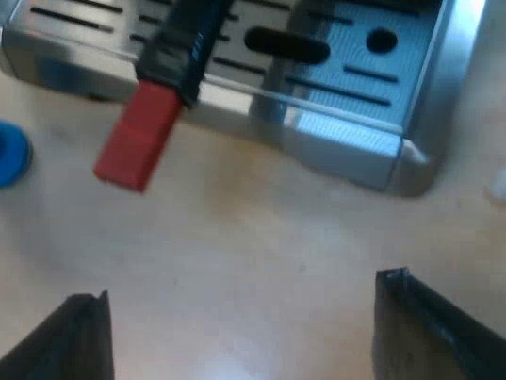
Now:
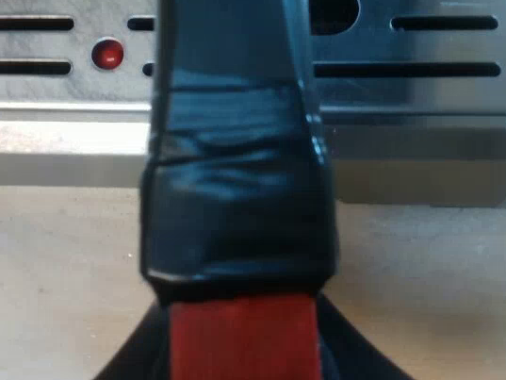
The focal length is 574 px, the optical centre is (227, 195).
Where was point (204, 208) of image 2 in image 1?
[189, 75]
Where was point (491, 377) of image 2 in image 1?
[358, 291]
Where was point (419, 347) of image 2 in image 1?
[323, 262]
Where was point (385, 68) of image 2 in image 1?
[333, 91]
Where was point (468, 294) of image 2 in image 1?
[361, 242]
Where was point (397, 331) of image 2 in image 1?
[313, 249]
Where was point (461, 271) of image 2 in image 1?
[362, 228]
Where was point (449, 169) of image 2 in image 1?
[355, 154]
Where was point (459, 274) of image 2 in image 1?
[360, 230]
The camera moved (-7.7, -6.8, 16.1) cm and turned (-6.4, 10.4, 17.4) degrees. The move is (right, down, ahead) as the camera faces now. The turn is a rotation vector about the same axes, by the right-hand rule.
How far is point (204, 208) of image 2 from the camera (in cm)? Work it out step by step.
Match in image 1: (189, 75)
Lens distortion: small
Corrected for the turn = (189, 75) rotated by (6.4, -10.4, -17.4) degrees = (34, 36)
Shift in y = 36 - 208 = -172 px
Pixels from centre = 36 - 195 = -159 px
Depth = (focal length * move down - pixels from centre * move ahead) / shift = (574 * (-6.8) - (-159) * 16.1) / (-172) = (-3903.2 - (-2559.9)) / (-172) = -1343.3 / (-172) = 7.8 cm
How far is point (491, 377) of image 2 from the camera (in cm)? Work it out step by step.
Match in image 1: (358, 291)
Lens distortion: small
Corrected for the turn = (358, 291) rotated by (6.4, -10.4, -17.4) degrees = (265, 199)
Shift in x = 265 - 491 = -226 px
Pixels from centre = 265 - 227 = 38 px
Depth = (focal length * move right - pixels from centre * move ahead) / shift = (574 * (-7.7) - 38 * 16.1) / (-226) = (-4419.8 - 611.8) / (-226) = -5031.6 / (-226) = 22.3 cm
